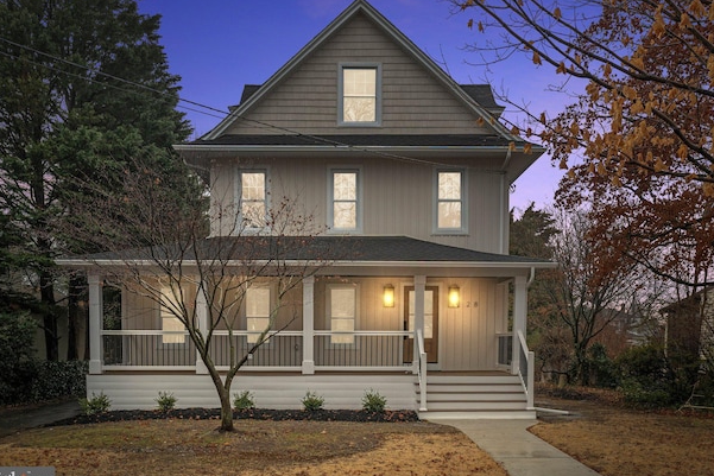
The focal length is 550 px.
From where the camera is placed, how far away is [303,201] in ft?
47.0

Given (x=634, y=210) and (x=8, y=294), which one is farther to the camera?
(x=8, y=294)

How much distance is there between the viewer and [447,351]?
1425 cm

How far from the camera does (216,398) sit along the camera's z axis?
40.6 ft

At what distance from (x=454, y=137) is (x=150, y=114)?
1272 centimetres

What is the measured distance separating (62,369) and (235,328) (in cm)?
565

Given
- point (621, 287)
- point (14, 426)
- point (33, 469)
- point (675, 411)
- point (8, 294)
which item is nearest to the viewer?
point (33, 469)

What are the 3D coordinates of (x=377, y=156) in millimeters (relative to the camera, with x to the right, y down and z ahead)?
(521, -2113, 14209)

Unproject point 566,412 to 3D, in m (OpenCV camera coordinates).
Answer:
(4.92, 4.11, 12.99)

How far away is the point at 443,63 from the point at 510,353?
33.1ft

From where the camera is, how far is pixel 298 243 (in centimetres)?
1292

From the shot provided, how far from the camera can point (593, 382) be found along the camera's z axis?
19.5 metres

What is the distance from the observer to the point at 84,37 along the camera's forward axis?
2027cm

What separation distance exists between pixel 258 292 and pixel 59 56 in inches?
461

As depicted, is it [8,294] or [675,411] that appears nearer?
[675,411]

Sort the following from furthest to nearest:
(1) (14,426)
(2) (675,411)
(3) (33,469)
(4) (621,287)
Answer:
(4) (621,287), (2) (675,411), (1) (14,426), (3) (33,469)

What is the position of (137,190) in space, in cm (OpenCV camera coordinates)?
(-407, -88, 1017)

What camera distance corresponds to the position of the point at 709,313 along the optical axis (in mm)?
18234

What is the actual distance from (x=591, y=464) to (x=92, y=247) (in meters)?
14.0

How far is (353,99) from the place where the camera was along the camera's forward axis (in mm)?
14938

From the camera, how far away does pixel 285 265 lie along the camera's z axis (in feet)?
36.8

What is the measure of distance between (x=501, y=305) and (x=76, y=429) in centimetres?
1014
